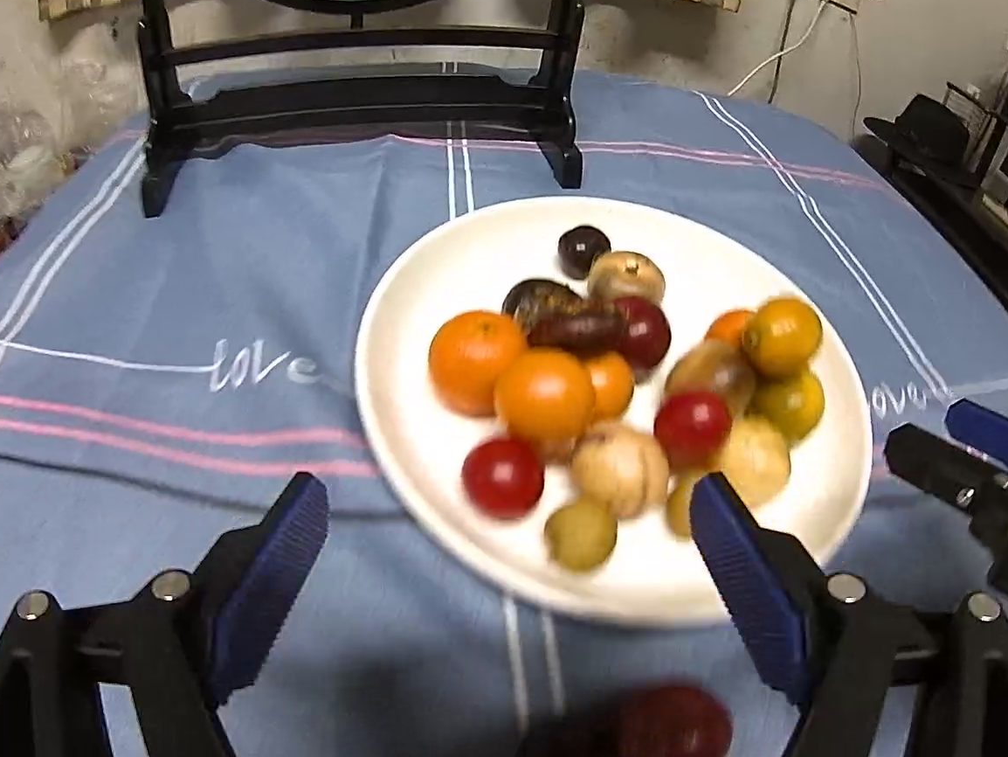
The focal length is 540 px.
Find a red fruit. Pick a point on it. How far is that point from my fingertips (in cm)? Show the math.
Where the fingertips would meet: at (505, 472), depth ≈ 13.1 cm
Red fruit: at (504, 474), depth ≈ 19.2 cm
Forward = object depth - fingertip depth = 19.2 - 13.1 = 6.1 cm
Right of the fingertips ≈ 0.0 cm
Down from the fingertips ≈ 1.7 cm
Total distance = √(forward² + right² + down²) = √(6.1² + 0.0² + 1.7²) = 6.3 cm
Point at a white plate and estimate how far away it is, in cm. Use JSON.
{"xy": [470, 260], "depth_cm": 29.6}
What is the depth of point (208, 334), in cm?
25.7
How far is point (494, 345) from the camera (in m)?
0.22
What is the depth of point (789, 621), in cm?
6.5
